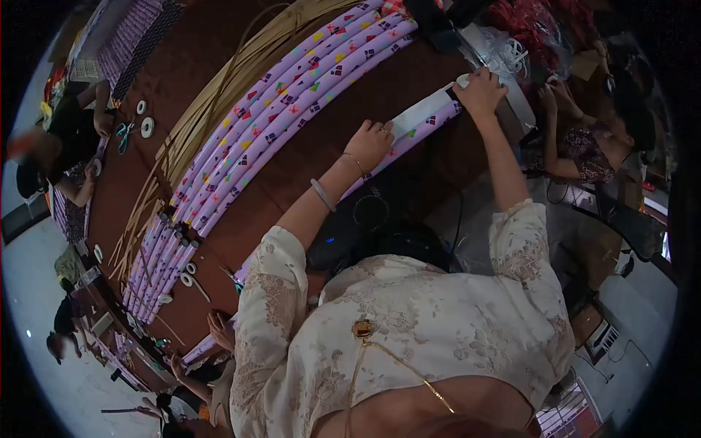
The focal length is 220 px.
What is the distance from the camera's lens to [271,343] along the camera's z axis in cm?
22.8

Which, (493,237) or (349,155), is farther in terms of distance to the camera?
(349,155)

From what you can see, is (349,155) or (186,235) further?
(186,235)

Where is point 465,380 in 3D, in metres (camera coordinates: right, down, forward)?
(0.103, 0.133, 0.133)

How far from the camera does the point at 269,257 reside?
0.953ft

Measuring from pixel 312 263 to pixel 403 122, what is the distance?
376 mm

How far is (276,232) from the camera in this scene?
12.59 inches

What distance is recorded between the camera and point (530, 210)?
258mm

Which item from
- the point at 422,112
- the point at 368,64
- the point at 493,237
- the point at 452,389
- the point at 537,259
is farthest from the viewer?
the point at 422,112

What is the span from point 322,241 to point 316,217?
0.494 ft

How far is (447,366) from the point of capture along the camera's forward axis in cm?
15.1

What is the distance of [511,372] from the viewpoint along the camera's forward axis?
4.79 inches

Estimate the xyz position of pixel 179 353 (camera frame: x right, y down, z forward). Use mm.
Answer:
(-836, 662, 758)

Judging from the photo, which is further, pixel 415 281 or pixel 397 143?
pixel 397 143

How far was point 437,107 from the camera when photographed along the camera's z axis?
41.2 centimetres

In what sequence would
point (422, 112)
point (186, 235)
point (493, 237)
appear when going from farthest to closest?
point (186, 235)
point (422, 112)
point (493, 237)

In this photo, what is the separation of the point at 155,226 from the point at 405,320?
710 mm

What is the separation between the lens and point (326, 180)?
36.1 cm

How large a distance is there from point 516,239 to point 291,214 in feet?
1.10

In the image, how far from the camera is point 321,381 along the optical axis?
0.577ft

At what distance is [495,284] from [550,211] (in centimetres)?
199.1

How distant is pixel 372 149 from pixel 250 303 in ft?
1.05

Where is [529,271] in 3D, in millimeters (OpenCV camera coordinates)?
(226, 59, 198)
